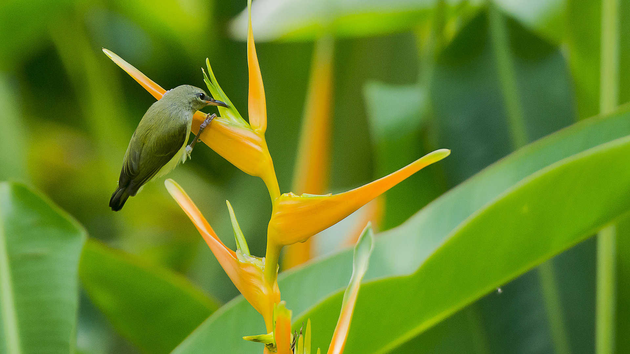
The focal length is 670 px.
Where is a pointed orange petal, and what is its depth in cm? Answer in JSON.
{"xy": [333, 206], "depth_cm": 35.4}
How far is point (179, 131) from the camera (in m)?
0.410
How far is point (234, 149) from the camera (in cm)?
37.2
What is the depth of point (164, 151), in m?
0.416
